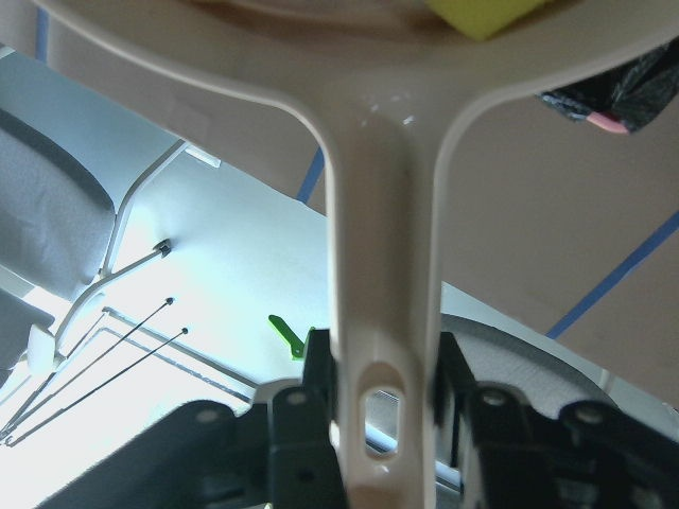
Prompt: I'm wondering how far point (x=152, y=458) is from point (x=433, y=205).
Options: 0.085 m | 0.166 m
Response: 0.085 m

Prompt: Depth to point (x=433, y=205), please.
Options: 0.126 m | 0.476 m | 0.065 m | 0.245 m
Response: 0.126 m

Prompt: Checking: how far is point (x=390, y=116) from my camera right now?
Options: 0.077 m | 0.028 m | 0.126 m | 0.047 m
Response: 0.126 m

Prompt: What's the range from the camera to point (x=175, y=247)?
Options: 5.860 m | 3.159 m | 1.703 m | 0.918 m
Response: 1.703 m

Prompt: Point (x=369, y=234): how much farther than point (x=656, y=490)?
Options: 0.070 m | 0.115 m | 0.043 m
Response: 0.043 m

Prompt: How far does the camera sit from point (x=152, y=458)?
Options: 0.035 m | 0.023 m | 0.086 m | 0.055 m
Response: 0.086 m

